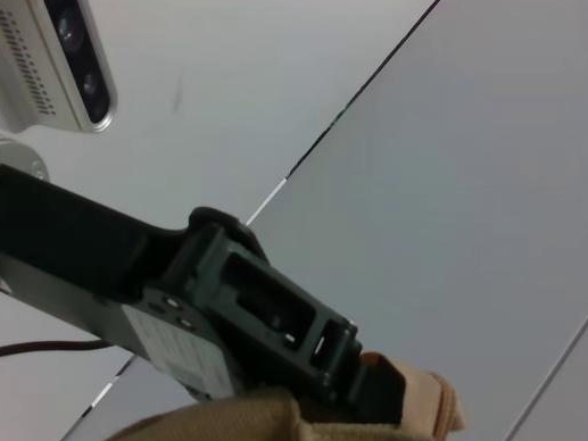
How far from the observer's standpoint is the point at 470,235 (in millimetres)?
603

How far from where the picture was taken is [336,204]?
2.115 feet

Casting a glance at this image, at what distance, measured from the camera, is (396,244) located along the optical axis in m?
0.613

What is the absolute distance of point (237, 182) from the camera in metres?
0.639

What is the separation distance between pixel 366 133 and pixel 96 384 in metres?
0.340

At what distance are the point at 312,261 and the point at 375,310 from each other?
2.94 inches

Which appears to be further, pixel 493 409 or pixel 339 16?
pixel 339 16

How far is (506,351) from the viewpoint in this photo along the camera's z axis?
1.800 feet

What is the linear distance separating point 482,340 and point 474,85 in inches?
10.22

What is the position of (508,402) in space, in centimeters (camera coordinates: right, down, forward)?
(16.4, 13.9, 53.0)

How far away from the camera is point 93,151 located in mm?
590

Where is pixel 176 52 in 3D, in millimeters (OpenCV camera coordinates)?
(-107, -154, 633)

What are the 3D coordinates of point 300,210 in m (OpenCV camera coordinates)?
(0.006, -0.009, 0.648)

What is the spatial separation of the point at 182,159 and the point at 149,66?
0.290ft

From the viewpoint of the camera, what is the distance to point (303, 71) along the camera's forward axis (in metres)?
0.681

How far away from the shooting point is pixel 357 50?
0.708 metres

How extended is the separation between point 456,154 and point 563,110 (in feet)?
0.347

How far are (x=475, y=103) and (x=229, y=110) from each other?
23.6 cm

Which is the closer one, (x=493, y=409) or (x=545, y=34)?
(x=493, y=409)

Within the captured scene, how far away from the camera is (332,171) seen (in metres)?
0.663
